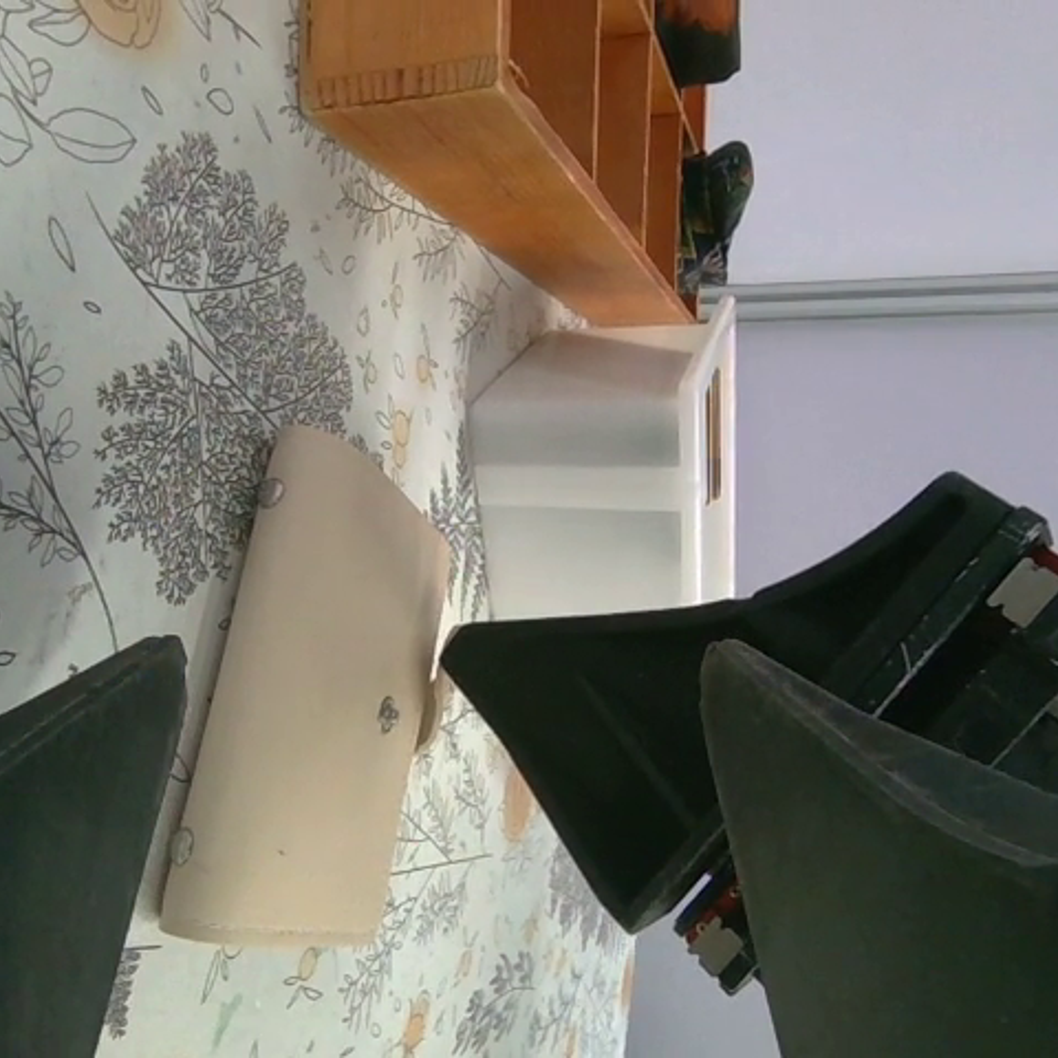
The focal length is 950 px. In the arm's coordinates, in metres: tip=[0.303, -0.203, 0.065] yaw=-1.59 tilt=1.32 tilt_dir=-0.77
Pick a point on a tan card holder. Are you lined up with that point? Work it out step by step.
Tan card holder: at (320, 717)
Going straight down, the gripper lands at: (129, 630)
Offset right in the picture ≈ 0.039 m
Offset up in the picture ≈ -0.025 m
Picture right, in the arm's axes = (cos(yaw), sin(yaw)) = (cos(-1.59), sin(-1.59)) = (-0.019, -1.000)
Picture up, in the arm's axes = (-sin(yaw), cos(yaw)) = (1.000, -0.019)
Move = offset right × picture right + offset up × picture up = 0.039 × (-0.019, -1.000) + (-0.025) × (1.000, -0.019) = (-0.026, -0.039) m
Goal = tip + move = (0.303, -0.203) + (-0.026, -0.039) = (0.277, -0.242) m
Length of the move = √((-0.026)² + (-0.039)²) = 0.047 m
Lined up (within 0.02 m)? 0.047 ≥ 0.02, so no
